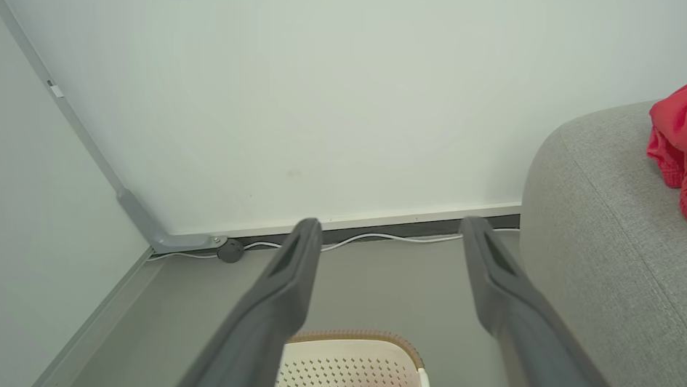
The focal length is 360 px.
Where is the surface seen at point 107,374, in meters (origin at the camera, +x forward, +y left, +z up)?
(0.672, 0.422, -0.325)

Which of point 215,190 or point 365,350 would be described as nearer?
point 365,350

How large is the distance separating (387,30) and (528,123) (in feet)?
0.928

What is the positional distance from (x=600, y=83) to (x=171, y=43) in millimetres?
703

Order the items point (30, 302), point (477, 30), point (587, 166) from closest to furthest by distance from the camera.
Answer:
1. point (587, 166)
2. point (477, 30)
3. point (30, 302)

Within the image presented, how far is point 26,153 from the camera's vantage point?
646 mm

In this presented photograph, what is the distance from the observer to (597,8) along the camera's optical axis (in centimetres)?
47.8

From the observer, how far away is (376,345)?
0.445 meters

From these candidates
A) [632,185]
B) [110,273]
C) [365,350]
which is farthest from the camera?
[110,273]

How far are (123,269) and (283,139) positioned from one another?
444 mm

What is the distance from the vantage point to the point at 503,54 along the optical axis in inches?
21.30

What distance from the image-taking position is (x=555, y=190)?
0.378m

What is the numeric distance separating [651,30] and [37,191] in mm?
1011

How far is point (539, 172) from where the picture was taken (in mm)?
441

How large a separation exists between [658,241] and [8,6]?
962mm

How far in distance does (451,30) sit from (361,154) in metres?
0.262

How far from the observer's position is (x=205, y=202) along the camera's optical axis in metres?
0.820

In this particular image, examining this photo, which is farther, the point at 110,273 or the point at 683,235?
the point at 110,273

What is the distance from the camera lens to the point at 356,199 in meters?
0.745

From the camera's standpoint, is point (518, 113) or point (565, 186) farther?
point (518, 113)

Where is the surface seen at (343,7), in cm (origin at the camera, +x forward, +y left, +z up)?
(55.2, -0.2, 28.2)

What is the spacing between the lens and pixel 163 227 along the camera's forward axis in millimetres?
883

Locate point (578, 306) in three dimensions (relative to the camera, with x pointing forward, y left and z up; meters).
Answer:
(0.300, -0.210, -0.101)
